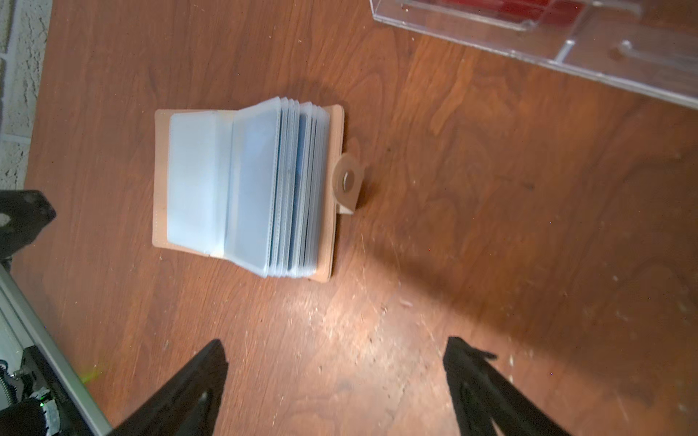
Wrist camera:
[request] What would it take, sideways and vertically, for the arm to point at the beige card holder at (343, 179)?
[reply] right 0 inches, up 2 inches
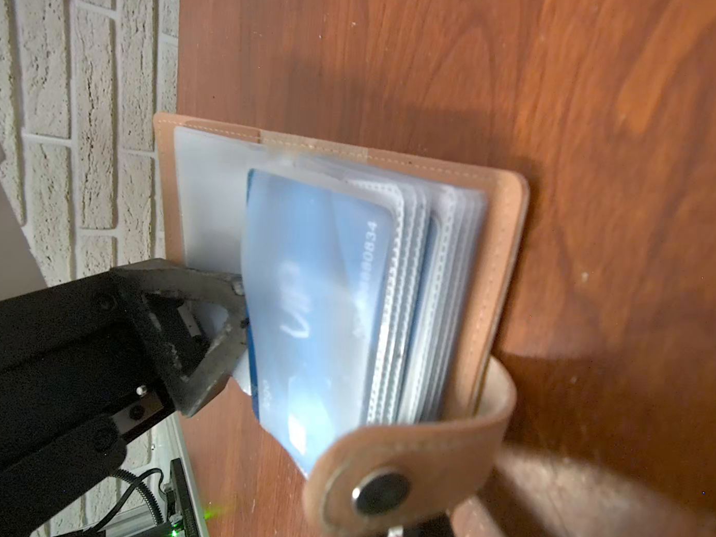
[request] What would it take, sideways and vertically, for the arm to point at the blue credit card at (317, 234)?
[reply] left 1 inch, up 2 inches
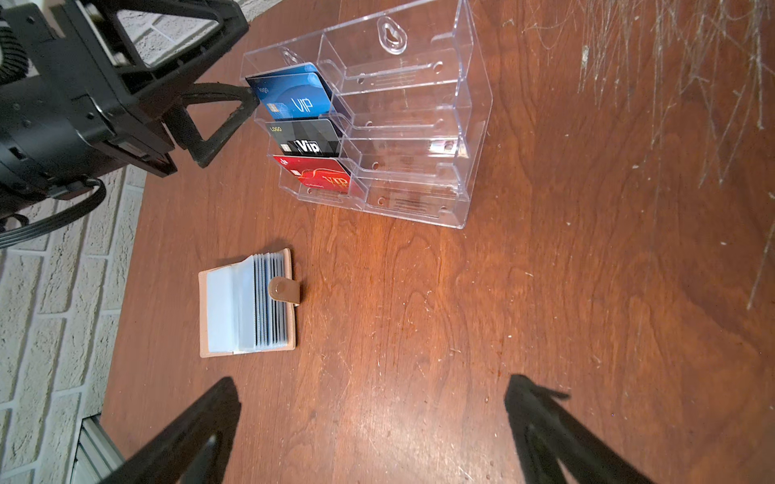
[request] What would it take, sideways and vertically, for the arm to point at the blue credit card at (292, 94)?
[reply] left 3 inches, up 3 inches
